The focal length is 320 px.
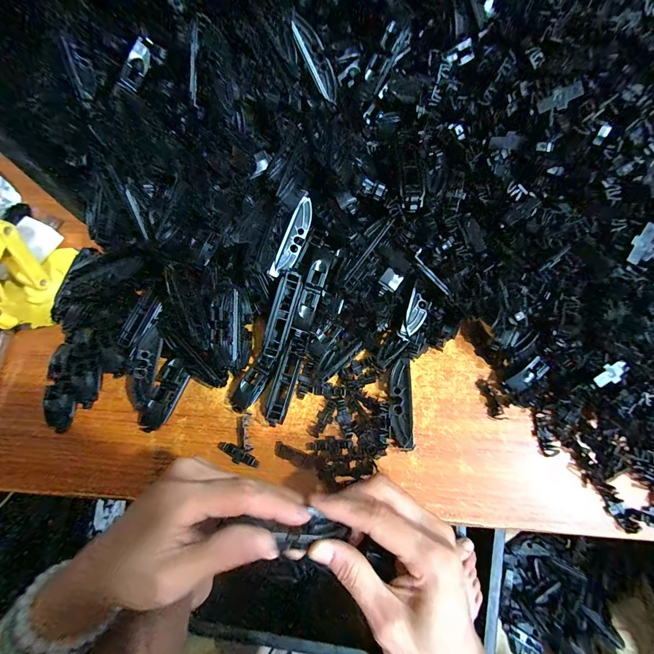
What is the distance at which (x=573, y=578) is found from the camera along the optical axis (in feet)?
2.116

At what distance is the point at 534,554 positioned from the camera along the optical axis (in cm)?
67.0

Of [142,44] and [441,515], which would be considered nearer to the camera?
[441,515]

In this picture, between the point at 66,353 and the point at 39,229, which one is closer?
the point at 66,353

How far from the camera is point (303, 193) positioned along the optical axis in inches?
11.01

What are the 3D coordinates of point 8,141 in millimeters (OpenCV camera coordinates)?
(-270, -157, 273)

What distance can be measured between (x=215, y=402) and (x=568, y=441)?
0.304 meters

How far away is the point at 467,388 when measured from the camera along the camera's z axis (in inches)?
11.39

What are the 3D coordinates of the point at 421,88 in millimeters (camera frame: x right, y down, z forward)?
(83, -209, 282)

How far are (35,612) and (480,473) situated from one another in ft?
1.073

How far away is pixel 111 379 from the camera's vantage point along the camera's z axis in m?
0.302

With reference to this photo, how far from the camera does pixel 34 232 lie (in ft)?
1.109

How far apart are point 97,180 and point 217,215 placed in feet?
0.401

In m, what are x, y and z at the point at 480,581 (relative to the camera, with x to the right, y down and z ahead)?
(0.228, 0.379, 0.479)

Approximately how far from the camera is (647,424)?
25.0 cm

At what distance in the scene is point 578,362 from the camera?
9.86 inches

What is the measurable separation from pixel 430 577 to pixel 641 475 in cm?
21.3

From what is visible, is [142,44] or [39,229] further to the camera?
[39,229]

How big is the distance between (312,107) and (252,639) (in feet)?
2.260

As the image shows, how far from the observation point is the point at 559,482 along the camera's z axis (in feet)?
0.853

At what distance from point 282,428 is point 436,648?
169 millimetres

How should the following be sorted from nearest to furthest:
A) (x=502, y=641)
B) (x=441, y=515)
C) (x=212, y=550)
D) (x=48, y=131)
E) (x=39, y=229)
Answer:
(x=212, y=550) < (x=441, y=515) < (x=48, y=131) < (x=39, y=229) < (x=502, y=641)

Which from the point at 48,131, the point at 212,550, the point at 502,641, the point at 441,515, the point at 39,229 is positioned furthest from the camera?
the point at 502,641
